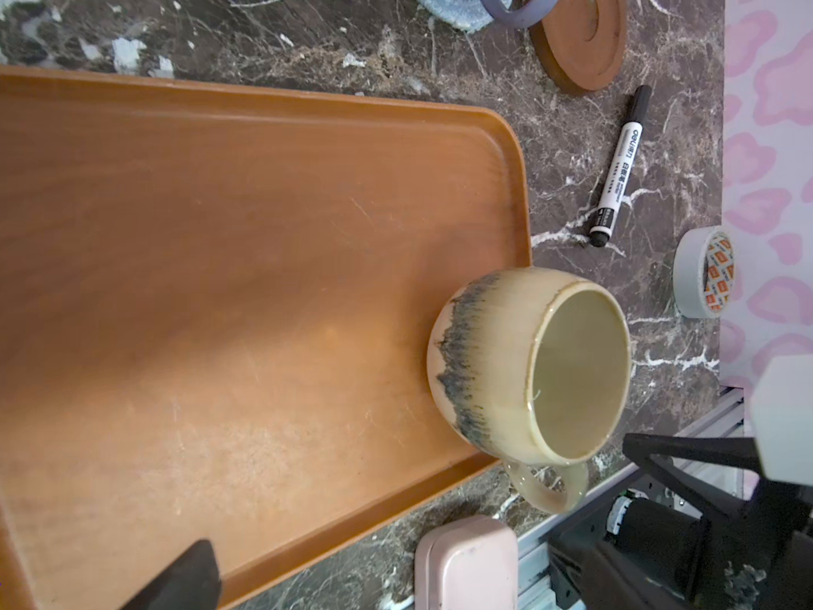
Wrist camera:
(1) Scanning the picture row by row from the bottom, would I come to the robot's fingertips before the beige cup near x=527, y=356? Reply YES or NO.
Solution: YES.
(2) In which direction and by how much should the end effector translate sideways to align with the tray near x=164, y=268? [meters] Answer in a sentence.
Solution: The TCP must translate sideways to align with the tray near x=164, y=268, by 0.103 meters left.
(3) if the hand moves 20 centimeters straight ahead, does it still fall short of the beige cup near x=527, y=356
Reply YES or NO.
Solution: NO
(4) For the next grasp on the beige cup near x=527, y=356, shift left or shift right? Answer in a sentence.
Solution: Aligning the TCP with the beige cup near x=527, y=356 requires a shift to the right.
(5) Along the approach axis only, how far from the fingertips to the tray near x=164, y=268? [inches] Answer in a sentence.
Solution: Counting only the direction the gripper points, the tray near x=164, y=268 is ahead of the jaw tips by 4.1 inches.
